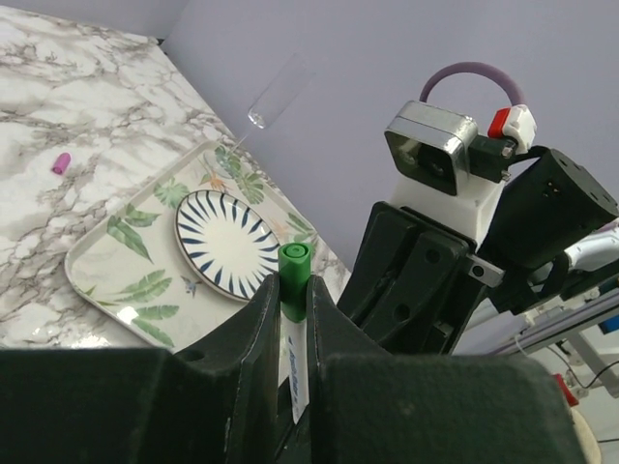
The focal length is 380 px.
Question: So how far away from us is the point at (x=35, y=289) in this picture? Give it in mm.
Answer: 364

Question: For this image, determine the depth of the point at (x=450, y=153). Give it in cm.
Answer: 17.6

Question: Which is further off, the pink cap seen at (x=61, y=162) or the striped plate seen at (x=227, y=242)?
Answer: striped plate

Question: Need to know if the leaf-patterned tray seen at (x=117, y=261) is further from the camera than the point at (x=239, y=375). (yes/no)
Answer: Yes

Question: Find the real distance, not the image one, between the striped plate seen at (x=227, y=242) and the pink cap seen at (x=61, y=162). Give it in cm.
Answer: 24.0

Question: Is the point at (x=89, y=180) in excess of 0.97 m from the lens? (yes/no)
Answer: No

